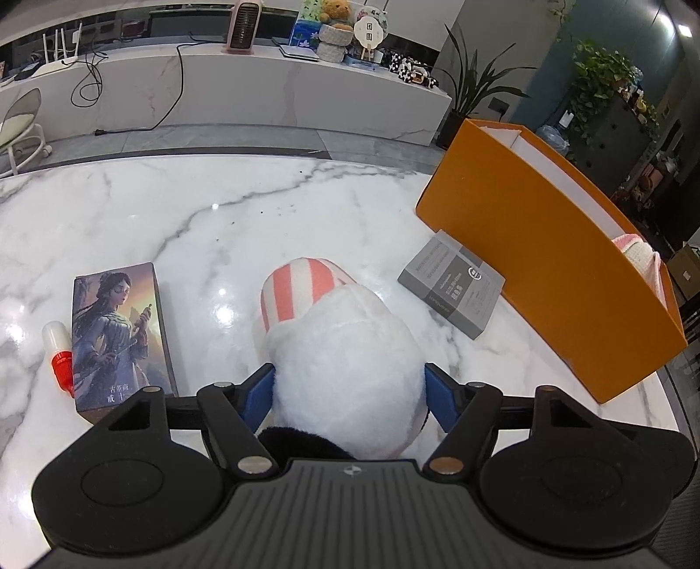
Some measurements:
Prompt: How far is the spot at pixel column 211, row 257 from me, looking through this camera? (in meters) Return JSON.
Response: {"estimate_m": 0.22}

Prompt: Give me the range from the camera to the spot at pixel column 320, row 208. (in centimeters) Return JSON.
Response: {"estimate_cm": 30}

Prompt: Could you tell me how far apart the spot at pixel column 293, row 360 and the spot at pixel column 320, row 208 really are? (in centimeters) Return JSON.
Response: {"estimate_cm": 20}

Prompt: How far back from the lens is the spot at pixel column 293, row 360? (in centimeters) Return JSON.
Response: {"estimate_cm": 12}

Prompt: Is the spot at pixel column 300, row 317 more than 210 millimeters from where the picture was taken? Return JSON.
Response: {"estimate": false}

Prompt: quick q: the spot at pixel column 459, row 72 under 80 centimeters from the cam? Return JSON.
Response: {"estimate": false}

